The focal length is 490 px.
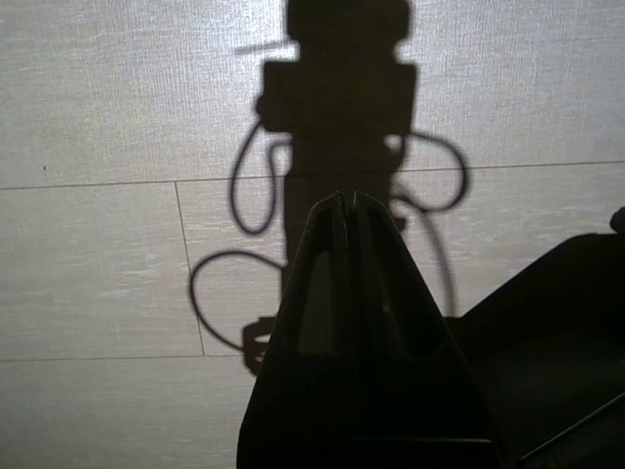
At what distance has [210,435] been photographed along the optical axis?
0.565 meters

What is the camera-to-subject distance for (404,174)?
43.9 centimetres

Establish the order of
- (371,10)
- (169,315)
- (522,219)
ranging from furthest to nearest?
(169,315), (522,219), (371,10)

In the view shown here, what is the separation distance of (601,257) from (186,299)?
0.407 metres

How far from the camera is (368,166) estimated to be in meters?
0.435

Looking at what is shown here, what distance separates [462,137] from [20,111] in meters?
0.382

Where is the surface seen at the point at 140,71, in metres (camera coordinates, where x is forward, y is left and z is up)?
(0.401, 0.143, 0.135)

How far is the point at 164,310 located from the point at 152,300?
0.016 meters

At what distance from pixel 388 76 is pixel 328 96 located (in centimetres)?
5.2

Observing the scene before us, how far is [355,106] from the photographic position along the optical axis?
0.414 m

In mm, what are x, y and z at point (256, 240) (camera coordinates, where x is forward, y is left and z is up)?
(464, 54, -6)

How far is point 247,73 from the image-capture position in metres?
0.403

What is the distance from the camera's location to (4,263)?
0.476m

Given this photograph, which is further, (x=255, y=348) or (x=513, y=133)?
(x=255, y=348)

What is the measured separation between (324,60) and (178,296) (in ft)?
0.872

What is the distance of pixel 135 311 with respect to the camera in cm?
49.7

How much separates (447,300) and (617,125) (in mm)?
215

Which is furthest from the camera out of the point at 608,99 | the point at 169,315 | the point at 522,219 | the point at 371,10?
the point at 169,315

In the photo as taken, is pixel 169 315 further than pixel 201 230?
Yes

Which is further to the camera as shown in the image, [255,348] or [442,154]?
[255,348]

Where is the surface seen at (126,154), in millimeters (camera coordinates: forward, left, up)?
(430, 165, 71)

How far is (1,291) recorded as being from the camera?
0.490m

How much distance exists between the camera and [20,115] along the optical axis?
0.416 meters
